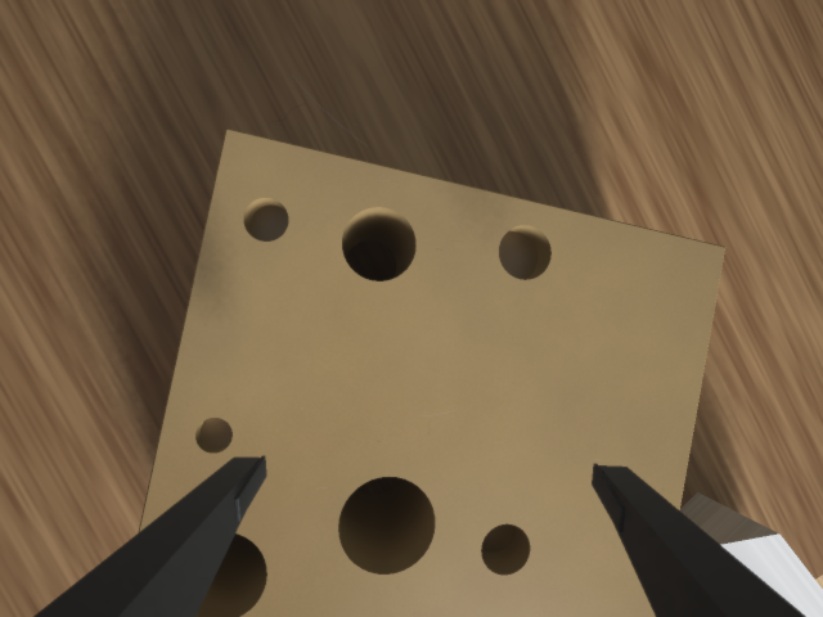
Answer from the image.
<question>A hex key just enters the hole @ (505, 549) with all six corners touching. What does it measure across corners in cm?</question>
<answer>1.6 centimetres</answer>
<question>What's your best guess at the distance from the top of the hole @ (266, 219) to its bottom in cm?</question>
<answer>1.0 centimetres</answer>
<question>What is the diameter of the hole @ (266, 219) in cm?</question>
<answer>1.3 centimetres</answer>
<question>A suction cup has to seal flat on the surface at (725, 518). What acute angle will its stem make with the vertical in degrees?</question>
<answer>90°</answer>
